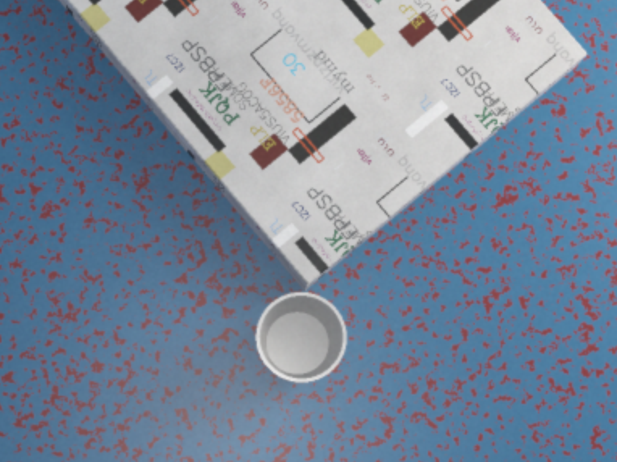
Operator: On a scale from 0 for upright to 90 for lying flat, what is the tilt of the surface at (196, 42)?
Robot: 90°
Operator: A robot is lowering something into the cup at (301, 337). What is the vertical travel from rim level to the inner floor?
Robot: 1.1 in
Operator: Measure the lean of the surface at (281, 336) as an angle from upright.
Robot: 90°
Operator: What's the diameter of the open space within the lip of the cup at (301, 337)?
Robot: 1.7 in
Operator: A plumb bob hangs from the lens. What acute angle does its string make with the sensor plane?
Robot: 79°
